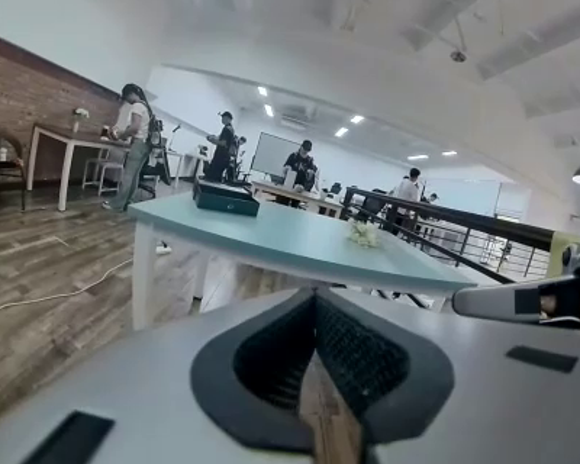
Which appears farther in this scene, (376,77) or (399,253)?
(376,77)

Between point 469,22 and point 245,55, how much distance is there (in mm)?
3287

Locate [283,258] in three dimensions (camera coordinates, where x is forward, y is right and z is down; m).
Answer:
(0.600, -0.018, 0.073)

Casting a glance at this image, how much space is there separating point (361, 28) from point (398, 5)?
73.8 centimetres

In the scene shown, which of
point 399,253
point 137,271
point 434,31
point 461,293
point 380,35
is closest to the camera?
point 461,293

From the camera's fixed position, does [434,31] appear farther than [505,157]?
No

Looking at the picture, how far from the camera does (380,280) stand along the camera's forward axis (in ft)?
2.079

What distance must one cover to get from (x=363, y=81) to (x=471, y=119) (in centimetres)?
212.5

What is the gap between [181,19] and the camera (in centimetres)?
235.7

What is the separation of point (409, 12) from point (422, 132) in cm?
183.8

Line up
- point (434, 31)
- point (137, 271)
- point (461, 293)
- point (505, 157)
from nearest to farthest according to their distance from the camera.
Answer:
point (461, 293) → point (137, 271) → point (434, 31) → point (505, 157)

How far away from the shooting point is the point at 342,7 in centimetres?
195.4

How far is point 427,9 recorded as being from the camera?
1600mm

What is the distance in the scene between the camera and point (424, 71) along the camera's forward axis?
2.523 metres

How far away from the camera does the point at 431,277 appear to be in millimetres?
649

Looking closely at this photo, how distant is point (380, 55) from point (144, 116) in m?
3.437

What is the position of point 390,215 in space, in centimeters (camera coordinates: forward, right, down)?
(172.3, 84.2, -11.9)

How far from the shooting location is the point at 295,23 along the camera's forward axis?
2387 mm

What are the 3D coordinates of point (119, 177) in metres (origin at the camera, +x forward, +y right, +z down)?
(2.902, -2.660, -0.717)

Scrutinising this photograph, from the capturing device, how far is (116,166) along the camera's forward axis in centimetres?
266.3

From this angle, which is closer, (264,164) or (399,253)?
(399,253)

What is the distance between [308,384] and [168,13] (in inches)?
191.30

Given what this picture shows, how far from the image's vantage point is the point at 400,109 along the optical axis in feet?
8.919
